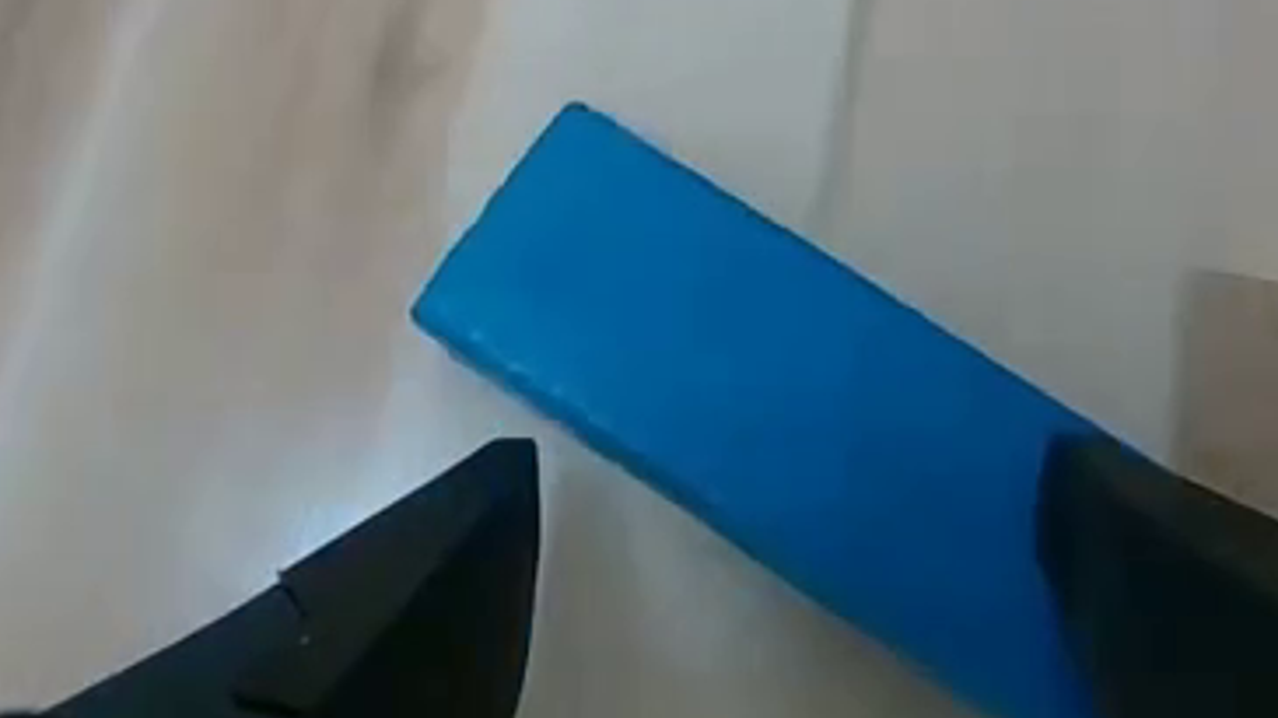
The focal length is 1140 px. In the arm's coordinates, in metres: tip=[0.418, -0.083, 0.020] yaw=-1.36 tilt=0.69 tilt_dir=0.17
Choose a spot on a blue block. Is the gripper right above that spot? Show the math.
Blue block: pixel (744, 383)
Going straight down, the gripper lands at: (786, 502)
Gap right in the picture ≈ -0.005 m
Gap up in the picture ≈ 0.010 m
Picture right, in the arm's axes = (cos(yaw), sin(yaw)) = (cos(-1.36), sin(-1.36)) = (0.209, -0.978)
Picture up, in the arm's axes = (-sin(yaw), cos(yaw)) = (0.978, 0.209)
Move = gap right · picture right + gap up · picture up = -0.005 · (0.209, -0.978) + 0.010 · (0.978, 0.209) = (0.009, 0.007) m
Goal = tip + move = (0.418, -0.083) + (0.009, 0.007) = (0.427, -0.076) m
Length of the move = √(0.009² + 0.007²) = 0.011 m
Lined up (within 0.02 m)? 0.011 < 0.02, so yes
